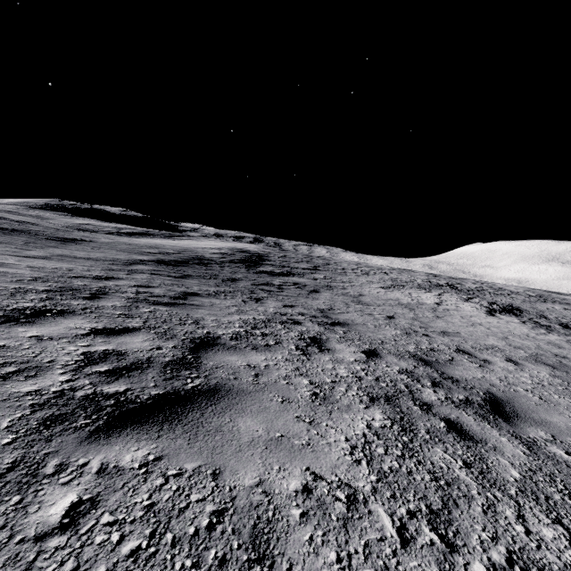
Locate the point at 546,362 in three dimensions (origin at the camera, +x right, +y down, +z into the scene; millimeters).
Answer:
(6609, 1954, 7230)

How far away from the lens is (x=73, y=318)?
385 centimetres

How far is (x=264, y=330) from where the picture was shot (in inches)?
213

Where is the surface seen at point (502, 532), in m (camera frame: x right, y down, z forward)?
(1.28, 1.45, 1.68)

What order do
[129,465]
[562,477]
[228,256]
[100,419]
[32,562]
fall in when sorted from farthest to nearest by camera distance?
[228,256], [562,477], [100,419], [129,465], [32,562]

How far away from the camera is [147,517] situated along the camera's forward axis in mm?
1315

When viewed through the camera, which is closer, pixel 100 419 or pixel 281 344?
pixel 100 419

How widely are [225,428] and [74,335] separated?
7.70 ft

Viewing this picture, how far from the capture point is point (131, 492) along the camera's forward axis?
4.66 ft

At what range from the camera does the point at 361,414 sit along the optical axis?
277 centimetres

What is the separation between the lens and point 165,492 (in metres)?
1.46

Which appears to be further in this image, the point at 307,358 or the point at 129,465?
the point at 307,358

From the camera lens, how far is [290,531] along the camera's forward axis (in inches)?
55.0

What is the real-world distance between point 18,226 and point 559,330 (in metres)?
29.0

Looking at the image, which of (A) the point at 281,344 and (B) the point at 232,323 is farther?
(B) the point at 232,323

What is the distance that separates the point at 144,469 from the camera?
1.58m

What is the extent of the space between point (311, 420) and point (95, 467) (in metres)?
1.58

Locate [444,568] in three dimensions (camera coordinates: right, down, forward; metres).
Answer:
(0.77, 1.36, 1.38)

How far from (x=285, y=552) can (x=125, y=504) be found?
781 millimetres

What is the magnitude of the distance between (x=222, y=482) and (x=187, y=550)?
400 mm

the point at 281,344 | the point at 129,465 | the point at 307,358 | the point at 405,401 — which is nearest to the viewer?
the point at 129,465

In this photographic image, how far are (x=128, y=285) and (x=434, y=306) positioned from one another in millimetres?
15410

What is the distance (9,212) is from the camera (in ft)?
105
